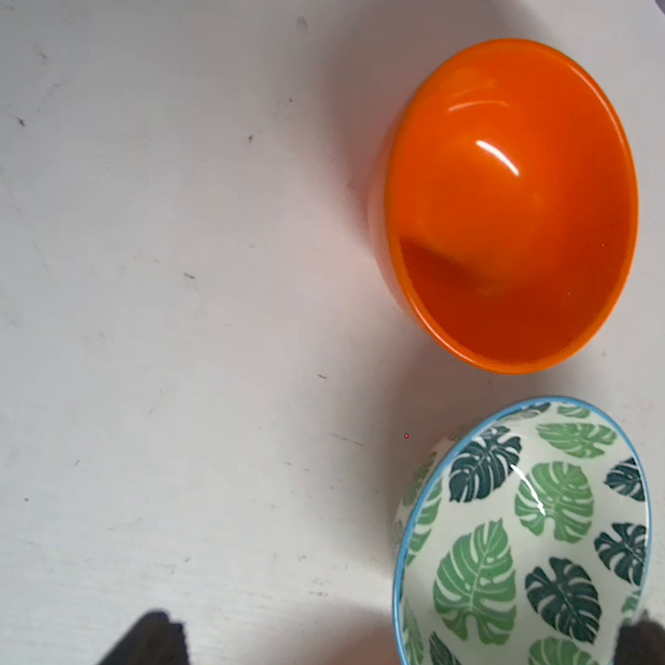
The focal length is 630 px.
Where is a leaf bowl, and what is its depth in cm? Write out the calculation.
Pixel: (525, 508)
Endpoints: (395, 566), (647, 569)
Span in pixels = √((647 - 395)² + (569 - 566)²) = 252 px
Physical span ≈ 10.6 cm
Depth = focal length · physical span / span in pixels = 630 · 10.6 / 252 = 26.5 cm
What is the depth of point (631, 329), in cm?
32.9
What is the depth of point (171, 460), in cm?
22.6
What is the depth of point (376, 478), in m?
0.263
